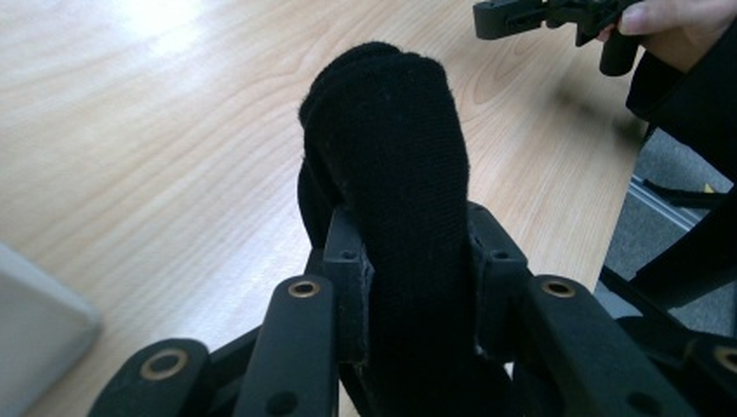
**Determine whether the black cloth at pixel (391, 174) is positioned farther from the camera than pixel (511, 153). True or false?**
False

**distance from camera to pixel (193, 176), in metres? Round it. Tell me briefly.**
0.22 m from the camera.

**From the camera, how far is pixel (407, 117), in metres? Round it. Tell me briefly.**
Around 0.08 m.

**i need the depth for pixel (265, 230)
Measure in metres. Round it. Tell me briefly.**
Pixel (265, 230) sits about 0.21 m away.

